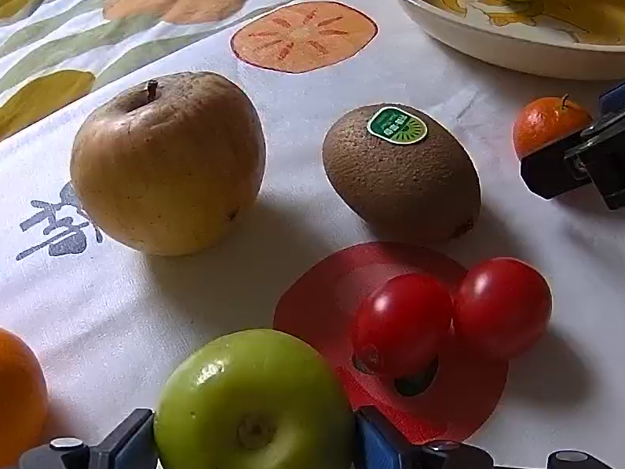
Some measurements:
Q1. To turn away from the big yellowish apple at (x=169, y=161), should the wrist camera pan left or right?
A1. Right

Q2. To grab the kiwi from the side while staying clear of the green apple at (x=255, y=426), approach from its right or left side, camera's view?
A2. Right

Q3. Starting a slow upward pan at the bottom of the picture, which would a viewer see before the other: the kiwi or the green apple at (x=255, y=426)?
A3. The green apple

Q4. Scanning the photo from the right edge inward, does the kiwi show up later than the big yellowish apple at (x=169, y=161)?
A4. No

